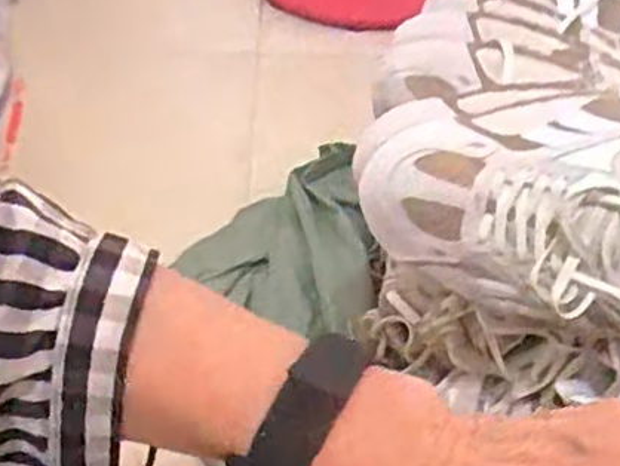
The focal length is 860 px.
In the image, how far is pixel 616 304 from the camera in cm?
57.1

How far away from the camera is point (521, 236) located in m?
0.593

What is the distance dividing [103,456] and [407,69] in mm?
483

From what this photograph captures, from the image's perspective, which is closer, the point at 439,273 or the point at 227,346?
the point at 227,346

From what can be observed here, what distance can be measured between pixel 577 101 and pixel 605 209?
0.095m

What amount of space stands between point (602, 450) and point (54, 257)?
0.614 ft

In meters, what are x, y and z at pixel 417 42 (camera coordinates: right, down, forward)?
(0.089, -0.158, 0.722)

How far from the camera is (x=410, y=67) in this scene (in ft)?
2.326

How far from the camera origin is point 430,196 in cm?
62.6

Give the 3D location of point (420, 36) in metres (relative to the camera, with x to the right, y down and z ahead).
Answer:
(0.093, -0.165, 0.731)

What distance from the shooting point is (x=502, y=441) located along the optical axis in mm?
272

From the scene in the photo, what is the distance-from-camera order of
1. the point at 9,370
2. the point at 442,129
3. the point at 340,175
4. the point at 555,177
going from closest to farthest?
the point at 9,370
the point at 555,177
the point at 442,129
the point at 340,175

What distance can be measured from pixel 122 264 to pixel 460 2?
1.713 feet

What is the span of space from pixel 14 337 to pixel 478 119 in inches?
17.53

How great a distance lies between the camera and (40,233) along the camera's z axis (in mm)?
292

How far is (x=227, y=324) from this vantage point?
0.300 metres

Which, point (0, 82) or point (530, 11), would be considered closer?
point (530, 11)

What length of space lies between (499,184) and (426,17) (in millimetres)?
215

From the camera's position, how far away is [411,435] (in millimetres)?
278

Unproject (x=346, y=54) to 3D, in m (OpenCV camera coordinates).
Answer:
(0.070, -0.342, 1.671)

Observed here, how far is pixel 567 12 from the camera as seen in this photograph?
0.687m

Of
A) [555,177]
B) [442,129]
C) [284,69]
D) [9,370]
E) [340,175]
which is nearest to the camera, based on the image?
[9,370]

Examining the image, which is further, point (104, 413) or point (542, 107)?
point (542, 107)
